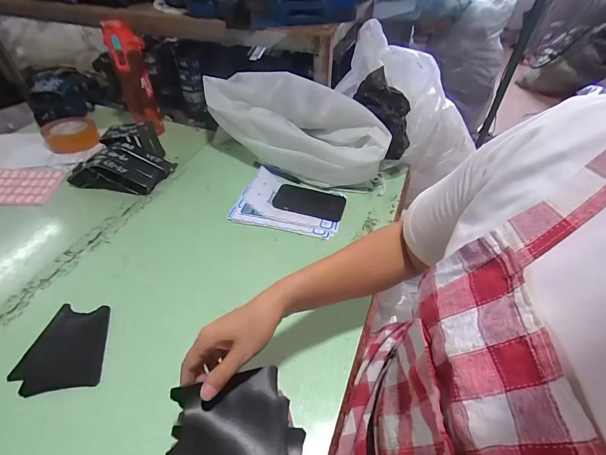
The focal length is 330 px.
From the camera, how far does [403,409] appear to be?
30.7 cm

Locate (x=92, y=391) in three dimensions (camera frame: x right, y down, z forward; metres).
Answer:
(-0.279, 0.216, 0.429)

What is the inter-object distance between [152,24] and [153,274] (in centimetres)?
62.6

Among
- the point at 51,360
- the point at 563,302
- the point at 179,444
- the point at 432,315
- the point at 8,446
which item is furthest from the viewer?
the point at 51,360

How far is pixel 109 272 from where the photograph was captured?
1.854ft

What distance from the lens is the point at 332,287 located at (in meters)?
0.392

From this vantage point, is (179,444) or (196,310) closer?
(179,444)

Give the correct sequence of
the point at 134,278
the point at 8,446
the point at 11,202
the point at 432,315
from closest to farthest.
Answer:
1. the point at 432,315
2. the point at 8,446
3. the point at 134,278
4. the point at 11,202

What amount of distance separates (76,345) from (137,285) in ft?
0.374

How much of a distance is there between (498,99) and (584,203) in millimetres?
1753

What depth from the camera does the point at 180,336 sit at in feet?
1.602

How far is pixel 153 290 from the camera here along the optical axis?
53.5cm

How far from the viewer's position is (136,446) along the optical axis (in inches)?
15.41

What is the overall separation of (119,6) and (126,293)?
696 mm

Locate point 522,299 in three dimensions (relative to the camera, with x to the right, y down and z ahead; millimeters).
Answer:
(133, 43, 196)

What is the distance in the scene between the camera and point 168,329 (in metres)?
0.494

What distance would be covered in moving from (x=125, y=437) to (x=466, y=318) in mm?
420

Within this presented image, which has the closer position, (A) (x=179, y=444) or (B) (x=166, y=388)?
(A) (x=179, y=444)

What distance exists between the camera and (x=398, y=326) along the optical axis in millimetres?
515

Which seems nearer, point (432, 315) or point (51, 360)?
point (432, 315)

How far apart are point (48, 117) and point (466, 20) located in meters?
1.984

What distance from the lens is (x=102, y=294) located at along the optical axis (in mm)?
531

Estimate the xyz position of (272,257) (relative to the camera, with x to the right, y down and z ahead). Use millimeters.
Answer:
(-55, 54, 597)
